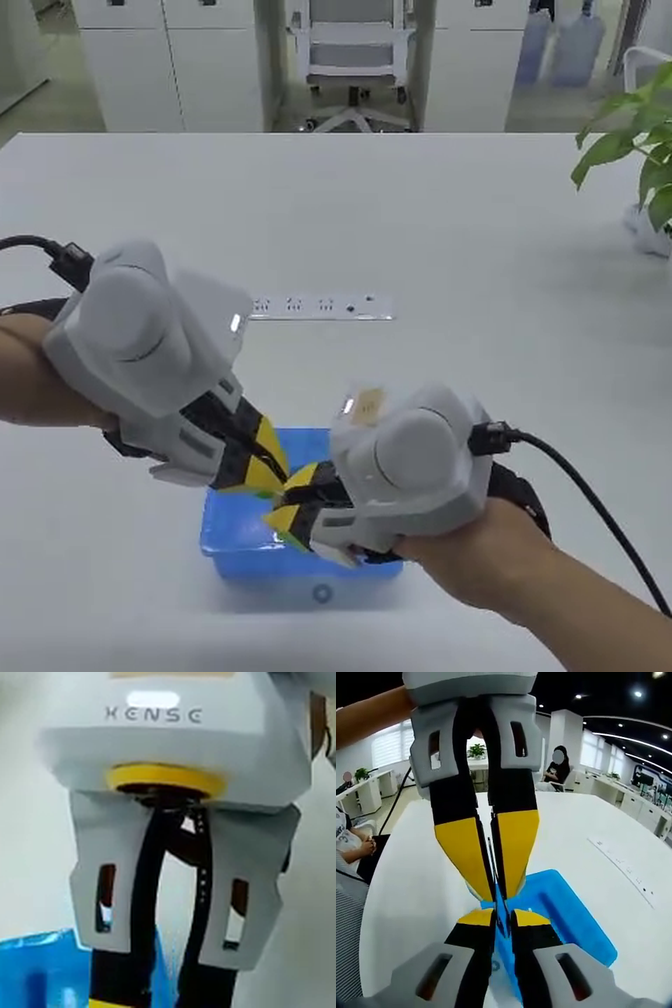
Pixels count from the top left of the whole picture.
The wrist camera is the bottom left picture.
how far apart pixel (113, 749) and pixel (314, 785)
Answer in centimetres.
They're about 34.6 cm apart.
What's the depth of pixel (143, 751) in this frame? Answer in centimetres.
About 7.5 cm.
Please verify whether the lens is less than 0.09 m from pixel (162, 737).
Yes
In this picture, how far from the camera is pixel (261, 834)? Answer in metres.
0.131 m from the camera.
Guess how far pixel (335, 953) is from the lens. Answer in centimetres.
It's roughly 25.7 cm from the lens.
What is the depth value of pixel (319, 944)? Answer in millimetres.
Estimated at 264 mm.
